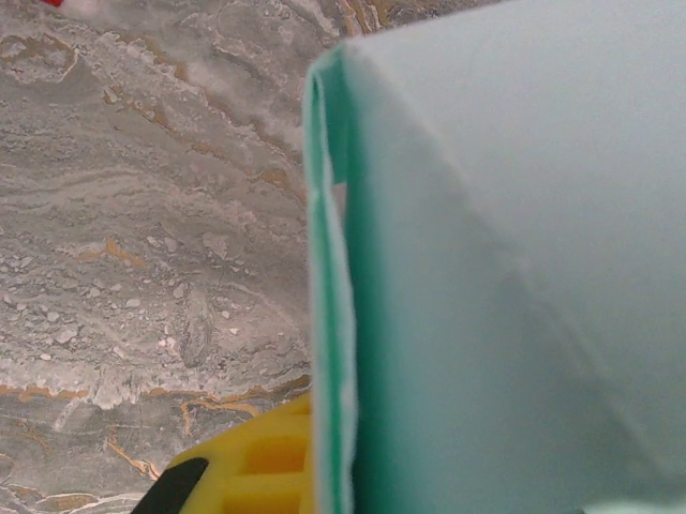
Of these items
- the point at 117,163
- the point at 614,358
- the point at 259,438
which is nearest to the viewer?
the point at 259,438

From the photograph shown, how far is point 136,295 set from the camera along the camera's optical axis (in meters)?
0.147

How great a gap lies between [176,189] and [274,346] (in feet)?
0.226

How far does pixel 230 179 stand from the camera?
0.158m

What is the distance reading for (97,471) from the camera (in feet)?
0.467

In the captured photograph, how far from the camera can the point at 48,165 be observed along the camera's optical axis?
5.50 inches

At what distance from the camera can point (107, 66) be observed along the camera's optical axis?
14.6 cm

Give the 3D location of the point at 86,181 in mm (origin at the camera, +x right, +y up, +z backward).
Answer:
(-90, 26, -143)

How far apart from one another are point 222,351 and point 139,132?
0.084 metres

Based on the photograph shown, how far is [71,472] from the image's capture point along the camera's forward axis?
0.460 ft

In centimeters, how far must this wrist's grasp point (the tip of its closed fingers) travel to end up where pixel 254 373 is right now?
7.6

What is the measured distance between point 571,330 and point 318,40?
0.465 feet

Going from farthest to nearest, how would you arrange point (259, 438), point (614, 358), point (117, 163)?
1. point (117, 163)
2. point (614, 358)
3. point (259, 438)

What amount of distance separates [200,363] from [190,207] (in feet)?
0.188

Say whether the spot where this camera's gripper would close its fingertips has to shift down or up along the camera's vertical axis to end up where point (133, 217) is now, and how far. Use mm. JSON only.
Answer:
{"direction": "up", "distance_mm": 49}

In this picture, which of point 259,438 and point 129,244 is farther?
point 129,244

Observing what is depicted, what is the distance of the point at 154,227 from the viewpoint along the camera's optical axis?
5.88 inches

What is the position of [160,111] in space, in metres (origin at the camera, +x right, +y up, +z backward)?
(-0.068, 0.053, -0.150)

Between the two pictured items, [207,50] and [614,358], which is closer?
[614,358]

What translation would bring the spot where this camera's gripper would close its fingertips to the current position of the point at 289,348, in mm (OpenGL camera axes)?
(-24, 0, -70)

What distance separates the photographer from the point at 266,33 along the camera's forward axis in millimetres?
162

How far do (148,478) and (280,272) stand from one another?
8.6cm

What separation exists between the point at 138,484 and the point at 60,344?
56 mm

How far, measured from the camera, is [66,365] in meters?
0.140

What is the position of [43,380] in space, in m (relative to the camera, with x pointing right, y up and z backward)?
(-0.101, -0.041, -0.138)

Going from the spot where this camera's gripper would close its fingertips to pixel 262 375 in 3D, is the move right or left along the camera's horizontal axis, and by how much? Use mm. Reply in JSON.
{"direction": "left", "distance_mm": 34}
